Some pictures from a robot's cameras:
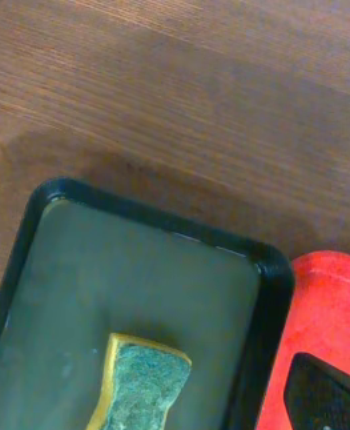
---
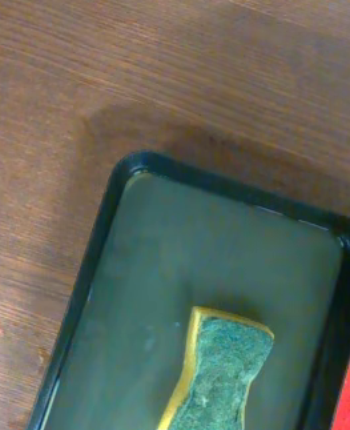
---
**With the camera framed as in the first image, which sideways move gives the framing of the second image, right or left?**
left

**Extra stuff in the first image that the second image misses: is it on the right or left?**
right

